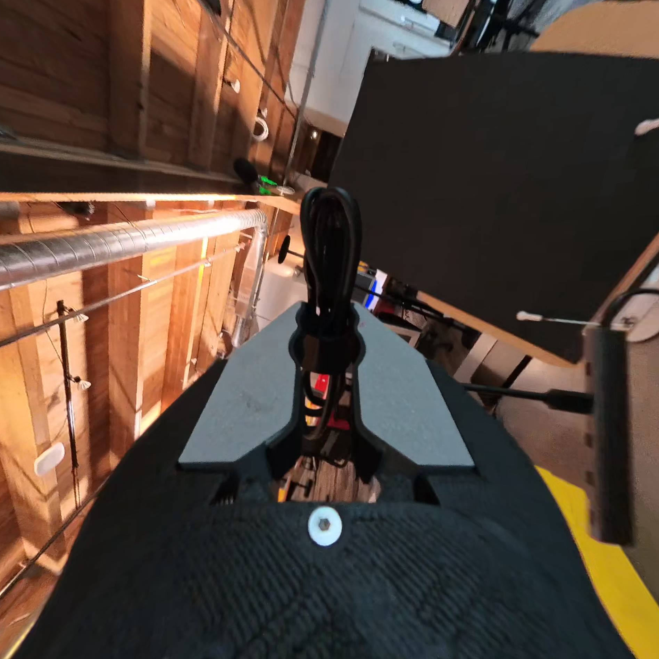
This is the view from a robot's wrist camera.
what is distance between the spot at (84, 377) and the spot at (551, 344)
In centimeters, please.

The distance is about 430.8 centimeters.

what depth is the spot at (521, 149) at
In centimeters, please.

I'd say 33.0 centimeters.

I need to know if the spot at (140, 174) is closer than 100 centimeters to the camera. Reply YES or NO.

NO

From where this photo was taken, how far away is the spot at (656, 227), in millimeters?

Roughly 278 millimeters from the viewpoint.

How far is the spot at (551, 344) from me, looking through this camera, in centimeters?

That's 33.6 centimeters.

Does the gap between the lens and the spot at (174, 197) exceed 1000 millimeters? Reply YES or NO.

YES

